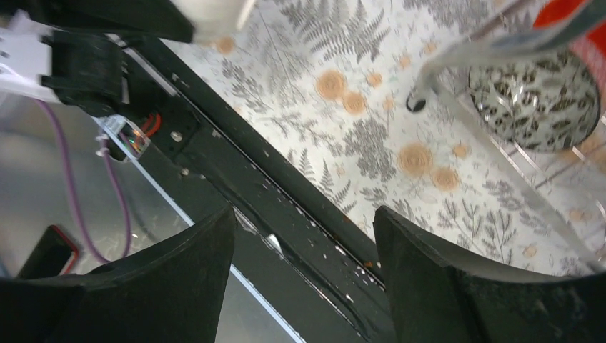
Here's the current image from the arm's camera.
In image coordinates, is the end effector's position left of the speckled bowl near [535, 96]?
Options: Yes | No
Yes
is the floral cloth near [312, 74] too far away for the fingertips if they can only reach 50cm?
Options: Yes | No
No
